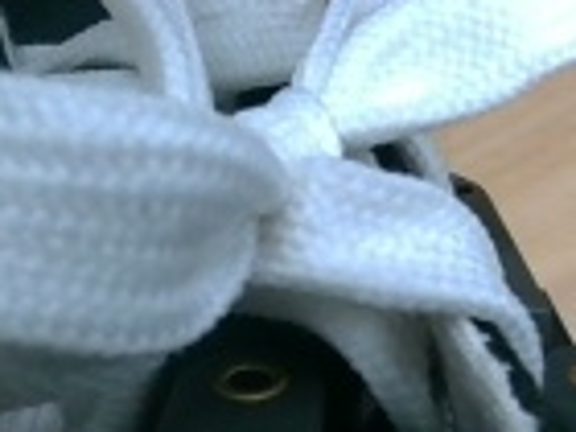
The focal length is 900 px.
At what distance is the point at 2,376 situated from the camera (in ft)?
0.235

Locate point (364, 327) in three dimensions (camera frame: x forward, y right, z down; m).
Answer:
(0.081, 0.007, 0.010)

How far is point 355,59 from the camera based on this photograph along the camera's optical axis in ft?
0.276

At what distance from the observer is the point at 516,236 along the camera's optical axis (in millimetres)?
157

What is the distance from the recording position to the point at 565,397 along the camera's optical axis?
7.5 cm

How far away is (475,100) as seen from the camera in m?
0.085

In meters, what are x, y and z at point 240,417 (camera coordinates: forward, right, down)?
(0.072, -0.004, 0.016)

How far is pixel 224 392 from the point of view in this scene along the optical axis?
76 mm

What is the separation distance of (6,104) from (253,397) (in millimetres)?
31

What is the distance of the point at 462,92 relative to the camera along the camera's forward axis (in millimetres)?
85

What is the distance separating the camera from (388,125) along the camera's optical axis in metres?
0.084

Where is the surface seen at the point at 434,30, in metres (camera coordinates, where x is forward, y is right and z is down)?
(0.085, 0.014, -0.017)

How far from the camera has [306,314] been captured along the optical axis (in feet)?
0.269
